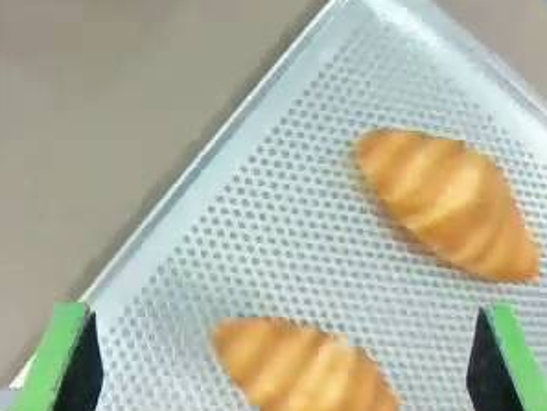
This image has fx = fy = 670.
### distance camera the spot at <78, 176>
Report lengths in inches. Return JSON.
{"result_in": 15.9}

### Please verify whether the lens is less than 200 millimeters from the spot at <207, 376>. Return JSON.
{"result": false}

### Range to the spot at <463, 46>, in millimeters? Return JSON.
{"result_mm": 443}

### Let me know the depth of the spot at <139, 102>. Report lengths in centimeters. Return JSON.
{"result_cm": 41.2}

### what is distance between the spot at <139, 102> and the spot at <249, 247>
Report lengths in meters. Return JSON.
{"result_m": 0.115}

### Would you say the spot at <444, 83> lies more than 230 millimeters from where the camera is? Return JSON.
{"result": true}

